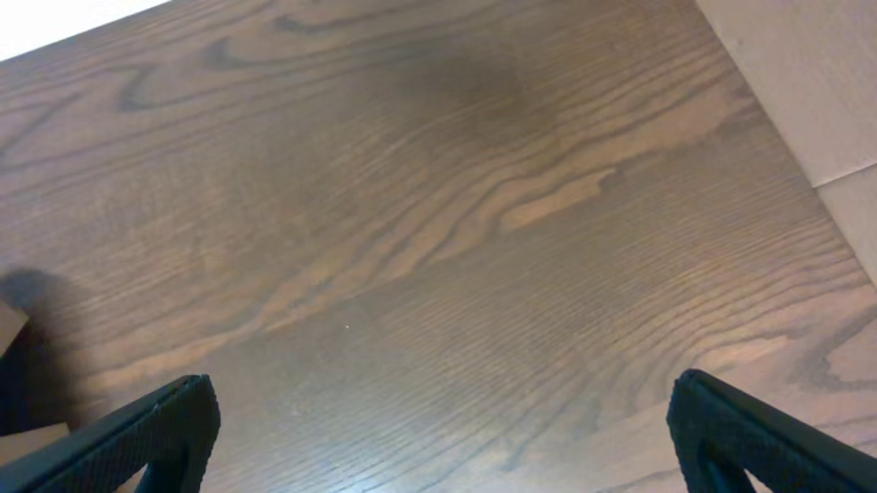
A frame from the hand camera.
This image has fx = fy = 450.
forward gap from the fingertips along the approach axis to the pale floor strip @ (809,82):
12.6 inches.
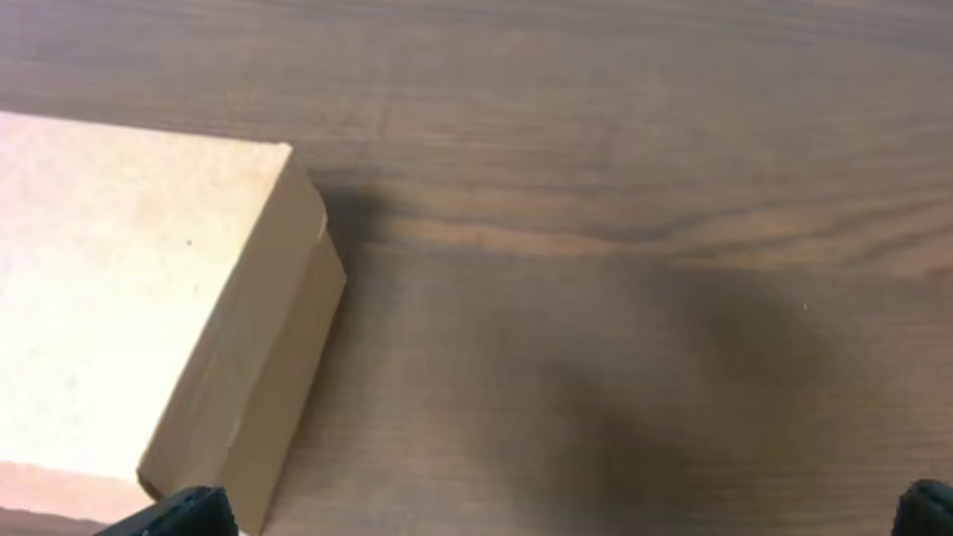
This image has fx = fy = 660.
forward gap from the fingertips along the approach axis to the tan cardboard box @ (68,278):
5.1 inches.
